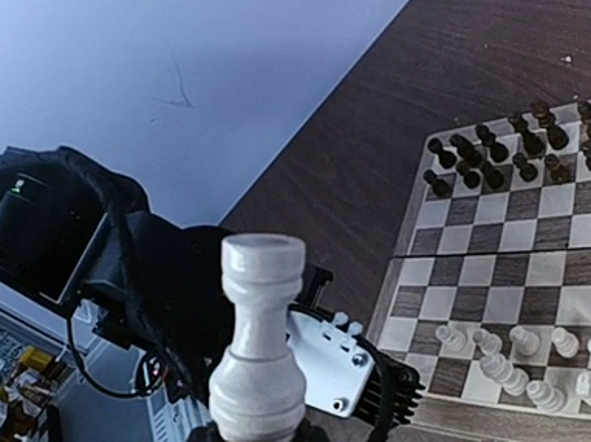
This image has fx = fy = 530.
dist the surface at (413, 122) to the surface at (194, 133): 14.2 inches
dist the surface at (33, 261) to the surface at (550, 351): 12.9 inches
dist the surface at (452, 161) to the surface at (370, 221): 4.9 inches
depth reading for the surface at (370, 221): 22.6 inches
